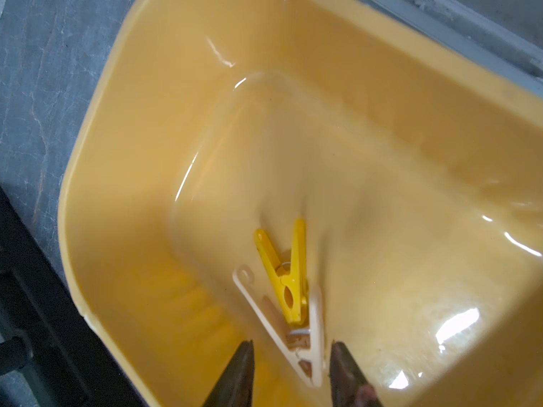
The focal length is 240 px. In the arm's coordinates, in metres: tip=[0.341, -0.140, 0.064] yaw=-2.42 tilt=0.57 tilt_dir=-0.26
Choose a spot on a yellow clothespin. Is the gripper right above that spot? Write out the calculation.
Yellow clothespin: pixel (289, 278)
Where the gripper would land: (323, 309)
Offset right in the image: about -0.019 m
Offset up in the image: about 0.017 m
Image right, in the arm's axes = (cos(yaw), sin(yaw)) = (cos(-2.42), sin(-2.42)) = (-0.751, -0.661)
Image up, in the arm's axes = (-sin(yaw), cos(yaw)) = (0.661, -0.751)
Move = offset right * image right + offset up * image up = -0.019 * (-0.751, -0.661) + 0.017 * (0.661, -0.751) = (0.026, 0.000) m
New position = tip + move = (0.341, -0.140) + (0.026, 0.000) = (0.367, -0.140) m
Length of the move = sqrt(0.026^2 + 0.000^2) = 0.026 m
Lined up (within 0.02 m)? 0.026 >= 0.02, so no
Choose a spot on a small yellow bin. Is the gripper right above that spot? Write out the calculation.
Small yellow bin: pixel (270, 112)
Where the gripper would land: (323, 309)
Offset right in the image: about -0.034 m
Offset up in the image: about 0.110 m
Image right, in the arm's axes = (cos(yaw), sin(yaw)) = (cos(-2.42), sin(-2.42)) = (-0.751, -0.661)
Image up, in the arm's axes = (-sin(yaw), cos(yaw)) = (0.661, -0.751)
Move = offset right * image right + offset up * image up = -0.034 * (-0.751, -0.661) + 0.110 * (0.661, -0.751) = (0.098, -0.060) m
New position = tip + move = (0.341, -0.140) + (0.098, -0.060) = (0.439, -0.200) m
Length of the move = sqrt(0.098^2 + (-0.060)^2) = 0.115 m
Lined up (within 0.02 m)? 0.115 >= 0.02, so no
